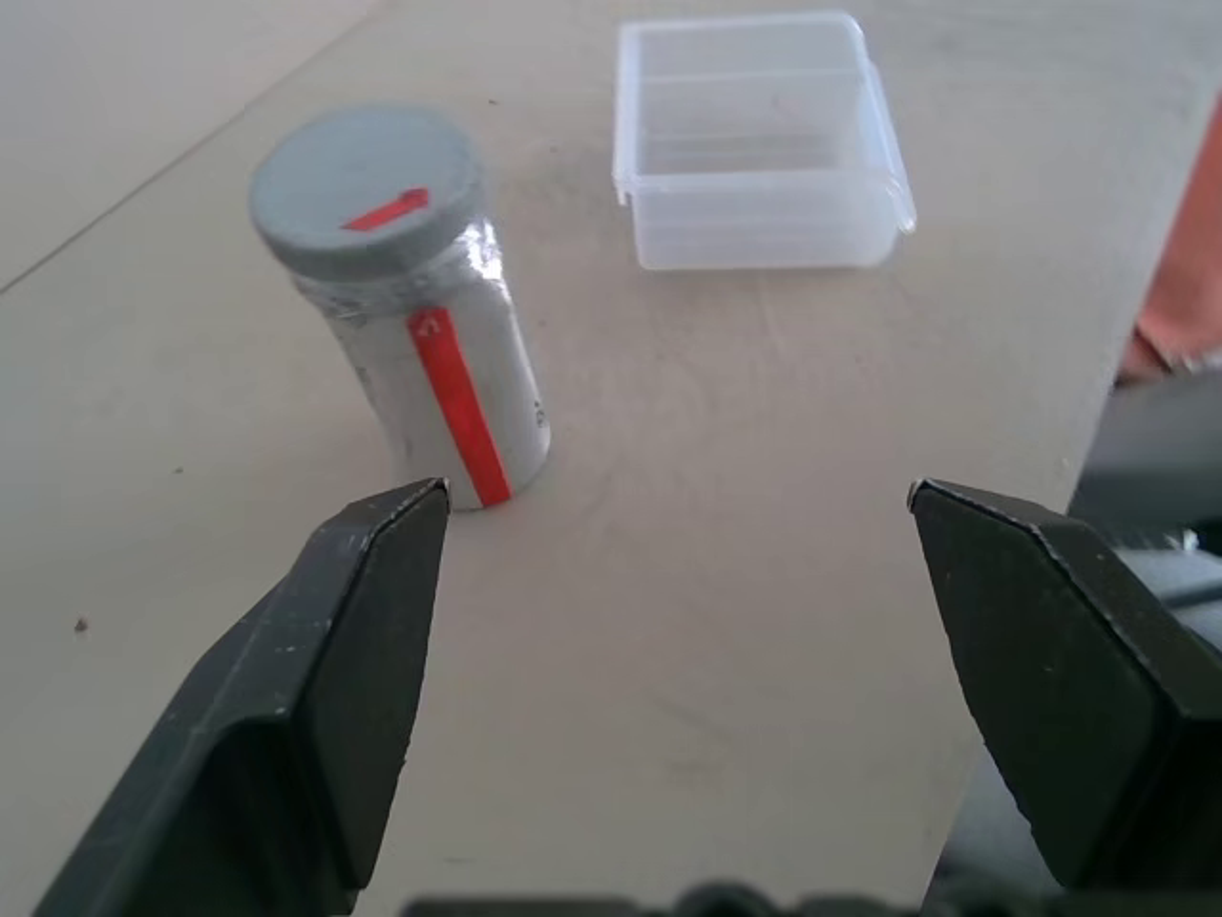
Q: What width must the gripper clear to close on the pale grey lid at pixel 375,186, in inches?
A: 1.9 inches
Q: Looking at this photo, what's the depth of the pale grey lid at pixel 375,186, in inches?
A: 6.4 inches
